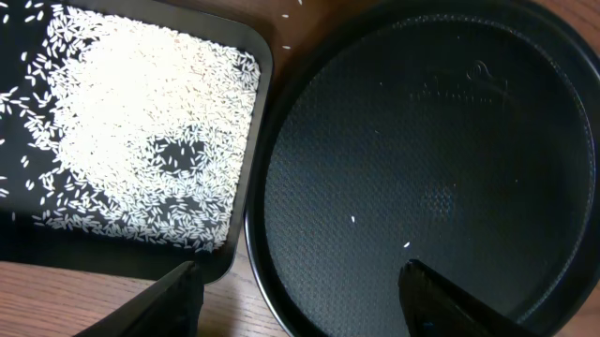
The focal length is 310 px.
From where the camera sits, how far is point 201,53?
0.23 m

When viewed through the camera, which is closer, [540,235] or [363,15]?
[363,15]

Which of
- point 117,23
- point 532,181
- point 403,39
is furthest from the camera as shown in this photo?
point 532,181

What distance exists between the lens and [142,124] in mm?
234

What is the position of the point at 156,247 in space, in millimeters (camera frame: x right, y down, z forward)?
(-121, 65, 250)

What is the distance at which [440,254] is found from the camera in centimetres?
29.0

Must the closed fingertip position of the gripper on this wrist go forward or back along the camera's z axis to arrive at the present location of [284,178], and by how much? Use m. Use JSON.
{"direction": "forward", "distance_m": 0.163}

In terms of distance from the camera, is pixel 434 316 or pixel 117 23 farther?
pixel 117 23

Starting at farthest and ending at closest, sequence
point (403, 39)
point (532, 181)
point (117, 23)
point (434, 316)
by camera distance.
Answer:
point (532, 181) > point (403, 39) > point (117, 23) > point (434, 316)

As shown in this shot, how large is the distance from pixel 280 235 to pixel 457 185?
0.556 feet

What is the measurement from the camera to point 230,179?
0.820ft

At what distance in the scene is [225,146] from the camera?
0.25 m

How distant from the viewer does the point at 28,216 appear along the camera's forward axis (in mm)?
232

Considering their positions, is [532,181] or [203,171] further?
[532,181]

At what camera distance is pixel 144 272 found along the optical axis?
0.23m

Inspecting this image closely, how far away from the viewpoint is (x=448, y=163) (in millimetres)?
278

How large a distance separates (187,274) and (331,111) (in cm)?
19.6

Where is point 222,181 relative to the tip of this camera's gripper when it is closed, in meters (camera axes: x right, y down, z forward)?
(-0.064, -0.024, 0.154)

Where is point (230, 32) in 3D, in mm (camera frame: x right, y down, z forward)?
(-55, -104, 229)

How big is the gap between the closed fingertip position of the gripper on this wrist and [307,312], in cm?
20.8

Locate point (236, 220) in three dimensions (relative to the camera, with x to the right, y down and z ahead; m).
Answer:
(-0.055, 0.043, 0.254)

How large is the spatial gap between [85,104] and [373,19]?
0.756ft

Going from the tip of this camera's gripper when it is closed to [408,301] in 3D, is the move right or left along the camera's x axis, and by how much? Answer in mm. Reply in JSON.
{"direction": "right", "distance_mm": 32}

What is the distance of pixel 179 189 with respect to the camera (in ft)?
0.81

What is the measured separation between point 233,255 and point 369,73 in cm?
18.8

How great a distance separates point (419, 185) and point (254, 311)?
0.19 metres

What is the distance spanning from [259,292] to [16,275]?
193 millimetres
